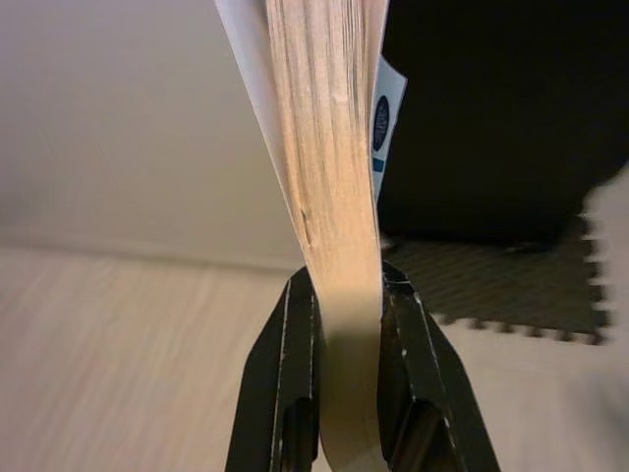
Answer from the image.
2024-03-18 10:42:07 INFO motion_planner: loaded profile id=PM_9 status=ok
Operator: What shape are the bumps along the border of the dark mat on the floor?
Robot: Small, rounded interlocking tabs
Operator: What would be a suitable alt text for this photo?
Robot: Black gripper holding a book edge-on
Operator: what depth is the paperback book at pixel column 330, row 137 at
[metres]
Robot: 0.082
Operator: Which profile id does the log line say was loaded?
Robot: The log line says profile PM_9 was loaded.
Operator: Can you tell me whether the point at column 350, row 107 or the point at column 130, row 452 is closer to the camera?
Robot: point at column 350, row 107
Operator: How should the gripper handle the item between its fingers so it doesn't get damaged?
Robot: Keep a firm but gentle grip so the pages stay together and don't bend or tear.
